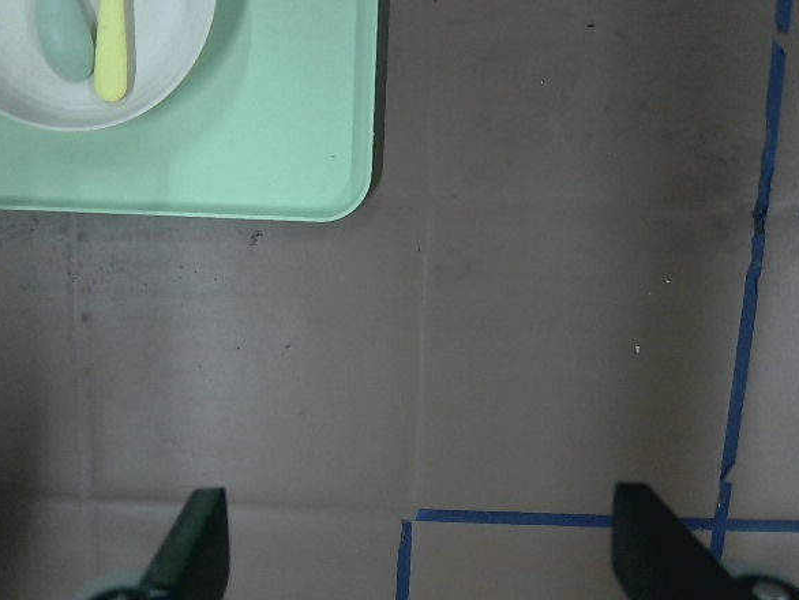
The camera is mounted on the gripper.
Estimate the vertical offset, in the tool frame, from the end-effector axis to the spoon at column 62, row 21.
a) 197mm up
b) 197mm down
Answer: a
What distance along the pointing axis separates the jaws from the spoon at column 62, row 21?
a) 515mm
b) 275mm
Answer: b
How far do the fingertips need to slide left or right to match up with the spoon at column 62, row 21?
a) 217mm to the right
b) 217mm to the left
Answer: b
